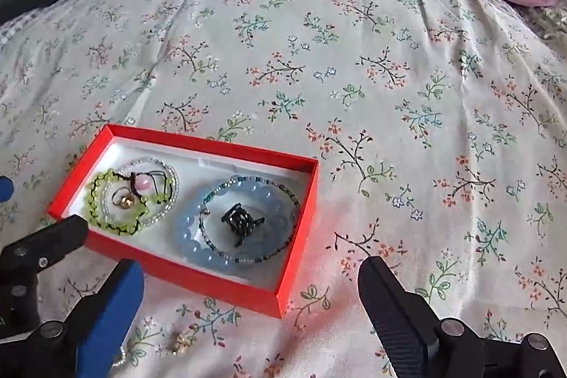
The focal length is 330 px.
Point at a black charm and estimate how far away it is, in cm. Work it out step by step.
Position in the image: (243, 224)
Edges: (227, 210), (251, 233)
Size in pixels = √((251 - 227)² + (233 - 210)²) = 33 px
Physical size ≈ 2.0 cm
Distance from the camera = focal length × physical size / size in pixels = 330 × 2.0 / 33 = 20.0 cm
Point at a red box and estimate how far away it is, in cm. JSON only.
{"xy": [266, 301], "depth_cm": 17.8}
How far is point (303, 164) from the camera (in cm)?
21.3
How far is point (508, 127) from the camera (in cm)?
24.9
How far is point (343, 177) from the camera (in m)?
0.257
